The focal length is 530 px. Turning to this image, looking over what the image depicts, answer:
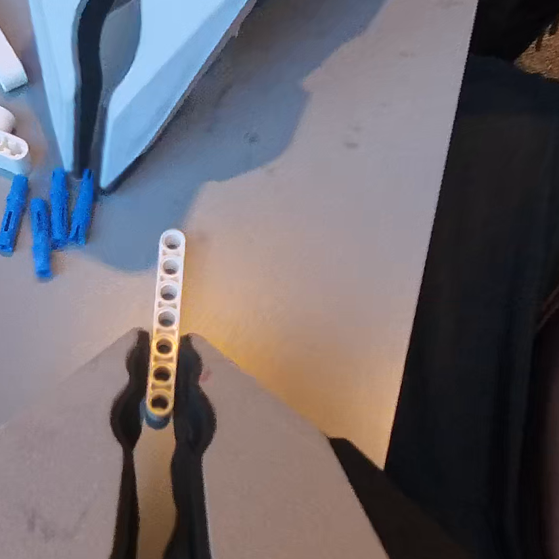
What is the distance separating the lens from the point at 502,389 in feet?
0.887

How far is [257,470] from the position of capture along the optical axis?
0.278 ft

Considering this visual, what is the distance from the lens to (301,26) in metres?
0.212

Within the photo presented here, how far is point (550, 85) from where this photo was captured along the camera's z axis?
14.02 inches

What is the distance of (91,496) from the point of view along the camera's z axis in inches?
2.88

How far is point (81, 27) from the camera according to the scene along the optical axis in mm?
145
